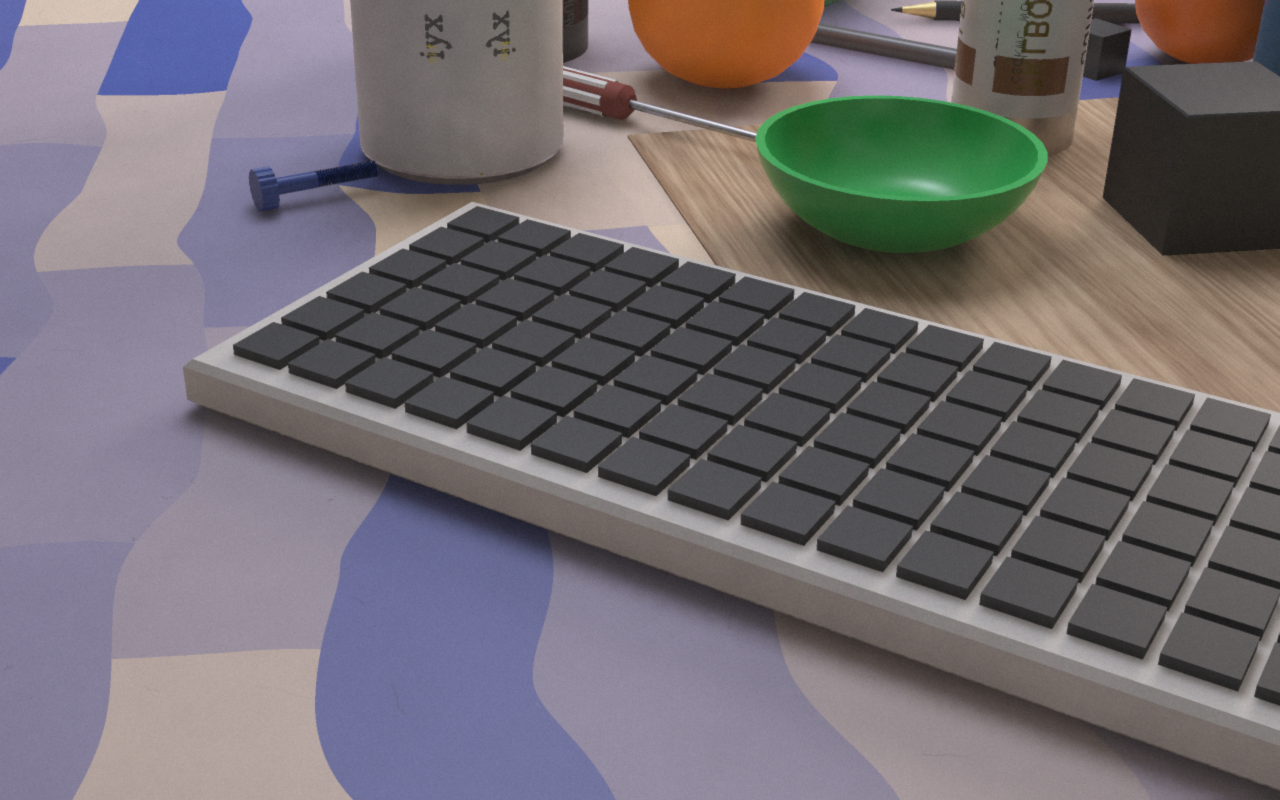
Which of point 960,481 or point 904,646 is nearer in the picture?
point 904,646

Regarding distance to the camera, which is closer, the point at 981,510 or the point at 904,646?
the point at 904,646

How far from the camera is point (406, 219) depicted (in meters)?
0.56

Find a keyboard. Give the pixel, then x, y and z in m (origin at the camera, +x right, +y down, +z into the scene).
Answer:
(812,463), at (0.041, 0.015, 0.398)

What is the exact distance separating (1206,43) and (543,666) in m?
0.47

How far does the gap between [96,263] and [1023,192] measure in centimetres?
29.1

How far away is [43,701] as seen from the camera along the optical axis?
346mm

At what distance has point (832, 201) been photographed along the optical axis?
516mm

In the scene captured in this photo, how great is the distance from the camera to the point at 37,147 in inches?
24.18

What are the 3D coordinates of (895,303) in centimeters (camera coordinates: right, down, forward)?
(7.8, -2.9, 51.1)

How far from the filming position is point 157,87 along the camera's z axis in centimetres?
67.3

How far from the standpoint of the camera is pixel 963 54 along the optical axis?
0.62m

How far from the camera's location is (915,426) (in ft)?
1.38

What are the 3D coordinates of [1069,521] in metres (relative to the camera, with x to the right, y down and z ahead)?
(0.097, 0.027, 0.380)

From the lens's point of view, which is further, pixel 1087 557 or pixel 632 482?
pixel 632 482

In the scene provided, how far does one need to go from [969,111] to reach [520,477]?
256 millimetres

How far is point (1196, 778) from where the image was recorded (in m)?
0.33

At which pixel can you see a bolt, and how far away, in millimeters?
(274, 188), 560 millimeters

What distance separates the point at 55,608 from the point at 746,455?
6.34 inches
